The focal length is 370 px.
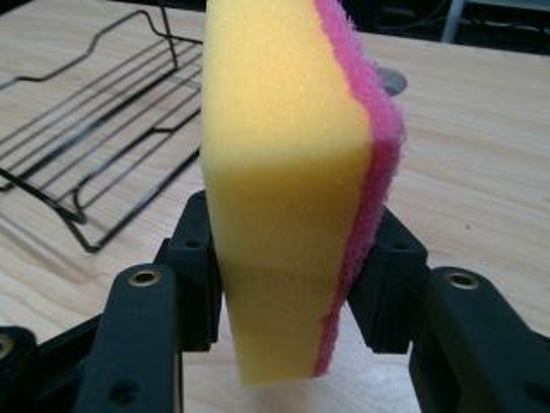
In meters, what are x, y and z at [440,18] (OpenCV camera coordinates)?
(0.734, -0.837, 1.701)

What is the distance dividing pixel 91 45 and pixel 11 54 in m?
0.11

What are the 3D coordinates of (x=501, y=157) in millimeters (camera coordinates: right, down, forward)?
(146, -32, 250)

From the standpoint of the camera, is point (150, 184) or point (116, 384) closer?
point (116, 384)

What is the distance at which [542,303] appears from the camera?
7.20 inches

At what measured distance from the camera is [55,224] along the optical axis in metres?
0.24

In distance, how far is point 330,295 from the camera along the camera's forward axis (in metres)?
0.08

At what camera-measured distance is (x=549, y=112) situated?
0.28 m

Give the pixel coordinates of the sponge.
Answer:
(291, 172)

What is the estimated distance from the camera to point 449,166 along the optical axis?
0.25 metres

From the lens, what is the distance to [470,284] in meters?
0.07

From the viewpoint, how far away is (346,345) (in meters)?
0.17

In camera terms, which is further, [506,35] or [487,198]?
[506,35]

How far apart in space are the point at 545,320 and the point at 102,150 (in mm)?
297

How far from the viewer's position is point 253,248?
63 millimetres

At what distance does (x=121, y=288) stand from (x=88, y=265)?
0.17 metres

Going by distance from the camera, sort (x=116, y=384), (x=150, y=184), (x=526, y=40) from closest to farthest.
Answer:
(x=116, y=384) < (x=150, y=184) < (x=526, y=40)

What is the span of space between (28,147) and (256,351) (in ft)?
0.98

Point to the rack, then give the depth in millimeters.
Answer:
(79,129), 309 millimeters
